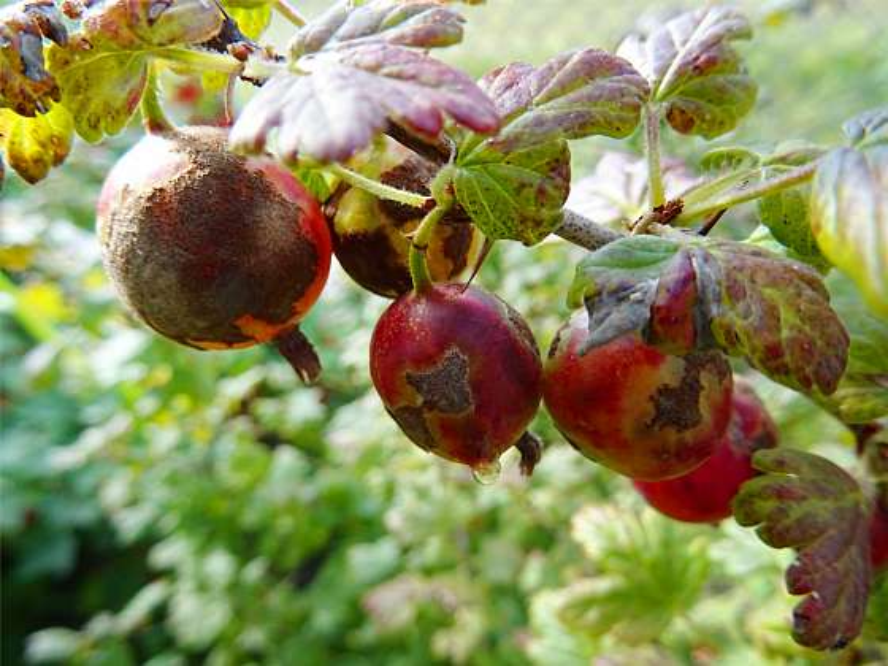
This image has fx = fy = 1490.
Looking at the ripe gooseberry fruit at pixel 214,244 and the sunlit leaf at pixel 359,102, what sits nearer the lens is the sunlit leaf.
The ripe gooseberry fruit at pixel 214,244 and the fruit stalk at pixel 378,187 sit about 16 mm from each other.
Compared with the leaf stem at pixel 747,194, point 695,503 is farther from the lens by 31 mm.
